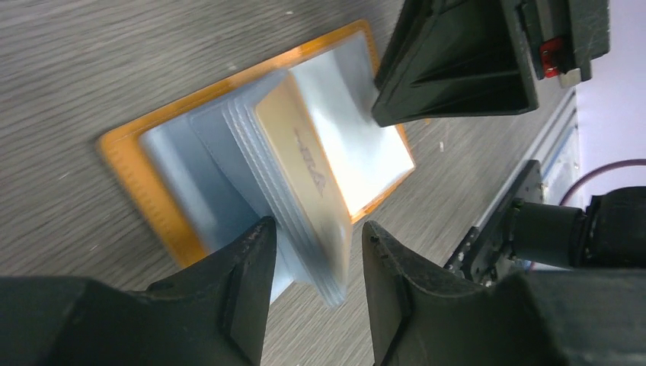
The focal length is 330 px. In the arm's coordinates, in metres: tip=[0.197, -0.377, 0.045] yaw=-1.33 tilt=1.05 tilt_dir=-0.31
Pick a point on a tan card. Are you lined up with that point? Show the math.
Tan card: pixel (301, 152)
Spot straight below the gripper: (317, 224)
Gap right in the image ≈ -0.010 m
Gap up in the image ≈ 0.032 m
Image right, in the arm's axes = (cos(yaw), sin(yaw)) = (cos(-1.33), sin(-1.33)) = (0.238, -0.971)
Image up, in the arm's axes = (-sin(yaw), cos(yaw)) = (0.971, 0.238)
Move = gap right × image right + gap up × image up = -0.010 × (0.238, -0.971) + 0.032 × (0.971, 0.238) = (0.029, 0.017) m
Target = tip + move = (0.197, -0.377) + (0.029, 0.017) = (0.226, -0.360) m
Length of the move = √(0.029² + 0.017²) = 0.034 m
Lined up (within 0.02 m)? 0.034 ≥ 0.02, so no
